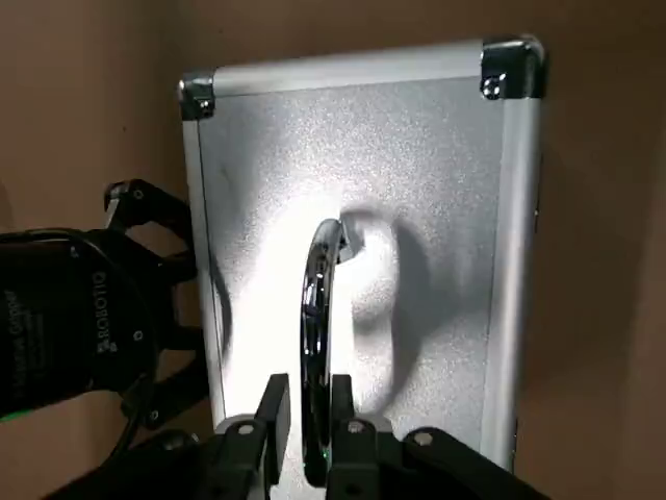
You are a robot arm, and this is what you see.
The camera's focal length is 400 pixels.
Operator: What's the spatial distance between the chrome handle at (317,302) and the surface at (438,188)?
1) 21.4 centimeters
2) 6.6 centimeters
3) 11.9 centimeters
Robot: 2)
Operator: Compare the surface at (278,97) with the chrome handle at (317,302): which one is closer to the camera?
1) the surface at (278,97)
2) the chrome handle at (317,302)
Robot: 2)
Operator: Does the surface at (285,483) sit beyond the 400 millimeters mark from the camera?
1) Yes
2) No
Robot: 2)
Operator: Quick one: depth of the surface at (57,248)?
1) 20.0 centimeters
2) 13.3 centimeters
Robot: 1)
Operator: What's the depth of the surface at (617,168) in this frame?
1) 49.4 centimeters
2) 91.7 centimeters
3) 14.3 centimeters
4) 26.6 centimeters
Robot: 4)
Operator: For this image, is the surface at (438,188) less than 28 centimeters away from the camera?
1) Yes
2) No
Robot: 1)
